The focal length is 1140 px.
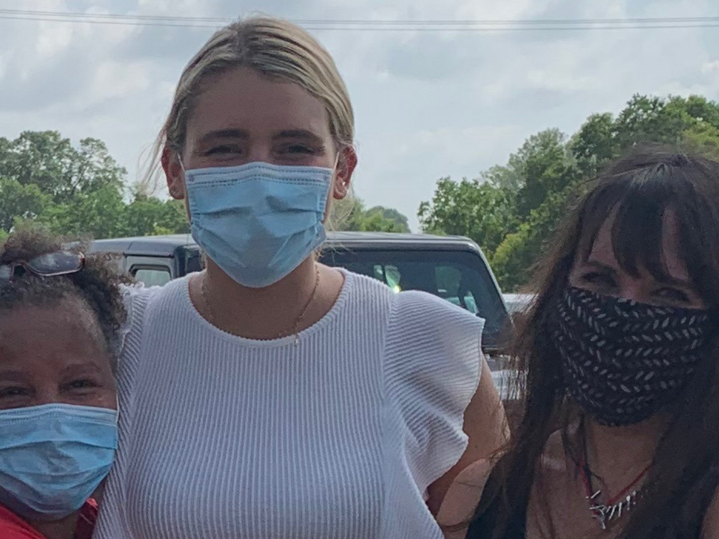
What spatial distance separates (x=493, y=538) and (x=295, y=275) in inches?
26.9

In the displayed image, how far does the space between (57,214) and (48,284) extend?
205ft

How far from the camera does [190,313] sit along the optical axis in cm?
239

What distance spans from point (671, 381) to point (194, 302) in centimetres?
100

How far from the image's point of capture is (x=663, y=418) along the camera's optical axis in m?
2.02

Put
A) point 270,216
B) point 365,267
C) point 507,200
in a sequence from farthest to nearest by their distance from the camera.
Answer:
point 507,200
point 365,267
point 270,216

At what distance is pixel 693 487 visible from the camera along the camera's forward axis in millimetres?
1861

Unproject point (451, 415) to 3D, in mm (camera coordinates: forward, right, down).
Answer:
(2320, 185, 295)

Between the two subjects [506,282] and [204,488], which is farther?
[506,282]

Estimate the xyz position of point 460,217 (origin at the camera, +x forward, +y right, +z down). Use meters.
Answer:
(45.70, 4.02, -2.07)

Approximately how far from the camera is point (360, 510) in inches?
84.1

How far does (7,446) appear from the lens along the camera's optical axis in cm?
210

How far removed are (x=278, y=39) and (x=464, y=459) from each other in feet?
3.10

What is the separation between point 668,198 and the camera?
1.97 metres

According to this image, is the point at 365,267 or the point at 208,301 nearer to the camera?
the point at 208,301

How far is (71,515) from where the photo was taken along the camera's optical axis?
228 cm

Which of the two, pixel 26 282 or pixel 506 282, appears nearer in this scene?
pixel 26 282

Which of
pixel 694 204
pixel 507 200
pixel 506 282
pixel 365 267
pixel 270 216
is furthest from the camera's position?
pixel 507 200

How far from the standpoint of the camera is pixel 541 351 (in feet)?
7.33

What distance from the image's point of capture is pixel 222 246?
2.39 metres

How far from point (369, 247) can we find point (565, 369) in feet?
17.4

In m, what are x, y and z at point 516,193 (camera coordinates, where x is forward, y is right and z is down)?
(49.48, 6.76, -3.30)

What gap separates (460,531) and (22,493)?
0.83 m
